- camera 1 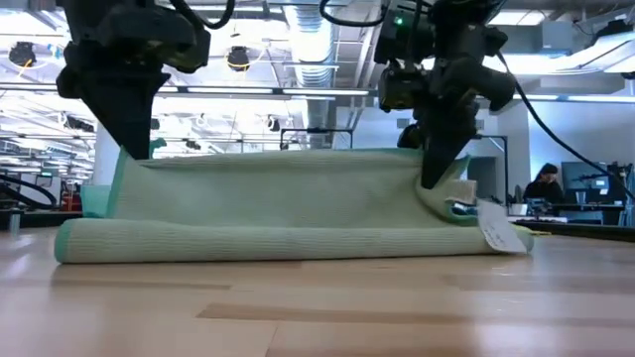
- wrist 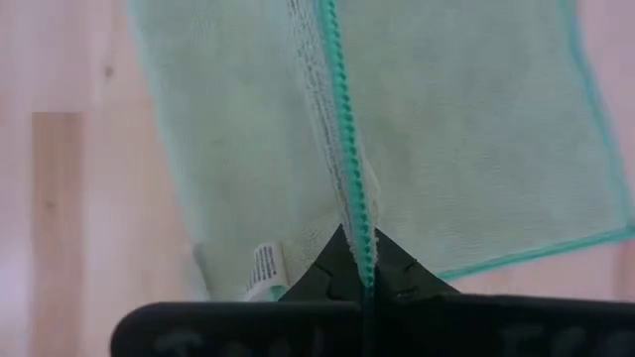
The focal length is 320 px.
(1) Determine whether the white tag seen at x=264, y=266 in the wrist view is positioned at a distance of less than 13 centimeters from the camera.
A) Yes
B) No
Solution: B)
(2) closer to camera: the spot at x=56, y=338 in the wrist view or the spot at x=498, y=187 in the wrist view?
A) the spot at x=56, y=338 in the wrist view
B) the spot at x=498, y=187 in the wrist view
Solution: B)
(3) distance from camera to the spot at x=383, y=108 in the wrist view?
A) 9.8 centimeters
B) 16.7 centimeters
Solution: B)
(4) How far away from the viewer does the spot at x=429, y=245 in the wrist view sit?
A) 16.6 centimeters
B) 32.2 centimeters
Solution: A)
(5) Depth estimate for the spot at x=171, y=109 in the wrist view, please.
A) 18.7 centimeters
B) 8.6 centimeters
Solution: A)
